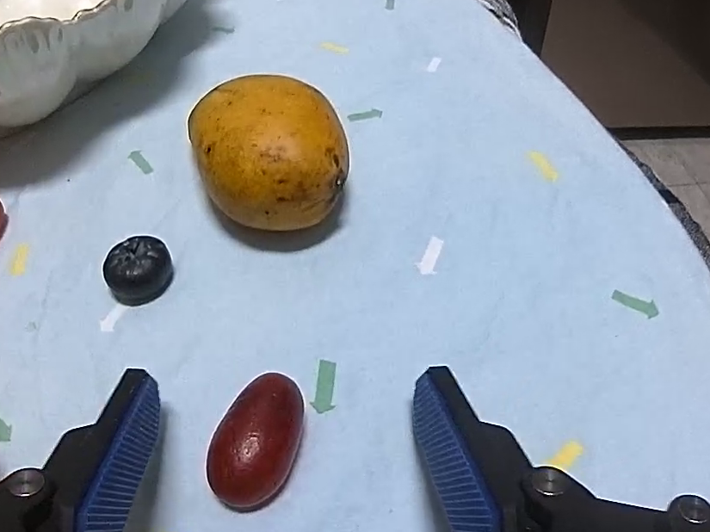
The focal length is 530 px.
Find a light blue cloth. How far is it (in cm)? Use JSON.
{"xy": [492, 249], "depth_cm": 15.6}
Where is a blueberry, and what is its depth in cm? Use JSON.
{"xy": [137, 269], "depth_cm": 15.2}
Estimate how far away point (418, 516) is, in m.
0.106
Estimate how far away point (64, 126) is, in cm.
22.6
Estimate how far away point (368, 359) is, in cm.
13.6
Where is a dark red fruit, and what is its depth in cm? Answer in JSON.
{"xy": [256, 437], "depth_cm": 11.1}
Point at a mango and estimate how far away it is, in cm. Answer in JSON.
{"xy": [269, 149], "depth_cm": 14.8}
